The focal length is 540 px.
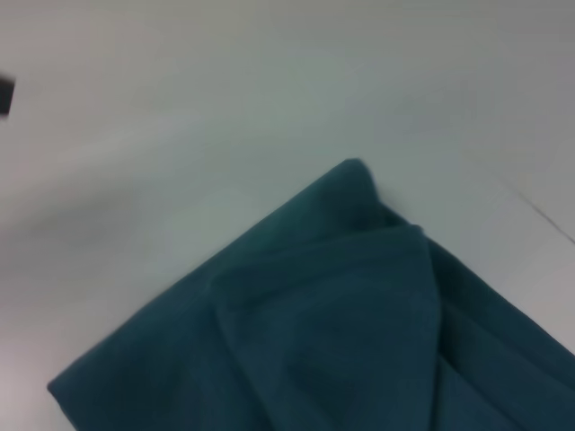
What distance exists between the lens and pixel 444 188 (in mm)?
406

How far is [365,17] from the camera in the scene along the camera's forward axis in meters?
0.536

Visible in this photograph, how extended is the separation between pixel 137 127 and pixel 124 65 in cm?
8.1

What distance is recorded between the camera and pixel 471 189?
407 mm

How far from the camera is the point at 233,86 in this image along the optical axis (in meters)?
0.463

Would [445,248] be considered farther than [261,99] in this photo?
No

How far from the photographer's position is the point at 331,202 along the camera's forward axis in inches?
13.86

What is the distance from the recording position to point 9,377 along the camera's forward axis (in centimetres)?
30.3

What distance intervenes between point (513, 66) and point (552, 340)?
0.910 feet

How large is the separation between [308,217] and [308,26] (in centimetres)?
25.6

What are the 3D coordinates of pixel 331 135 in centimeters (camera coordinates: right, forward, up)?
(3.0, 43.3, 6.6)

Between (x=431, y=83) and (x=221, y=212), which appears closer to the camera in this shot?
(x=221, y=212)

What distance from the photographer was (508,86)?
1.585ft

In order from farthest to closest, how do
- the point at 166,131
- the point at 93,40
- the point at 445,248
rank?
the point at 93,40
the point at 166,131
the point at 445,248

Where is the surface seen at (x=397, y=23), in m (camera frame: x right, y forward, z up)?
(0.101, 0.533, 0.189)

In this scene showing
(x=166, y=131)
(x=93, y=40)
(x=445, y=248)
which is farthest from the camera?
(x=93, y=40)

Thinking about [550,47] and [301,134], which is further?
[550,47]

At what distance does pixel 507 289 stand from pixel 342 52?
0.261 m

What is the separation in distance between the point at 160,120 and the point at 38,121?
9.2cm

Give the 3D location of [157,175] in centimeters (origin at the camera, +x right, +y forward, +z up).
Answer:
(-9.8, 39.6, 3.1)

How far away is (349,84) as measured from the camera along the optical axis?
473 millimetres

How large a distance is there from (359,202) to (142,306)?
0.152 m

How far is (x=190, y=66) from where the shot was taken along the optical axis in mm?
476
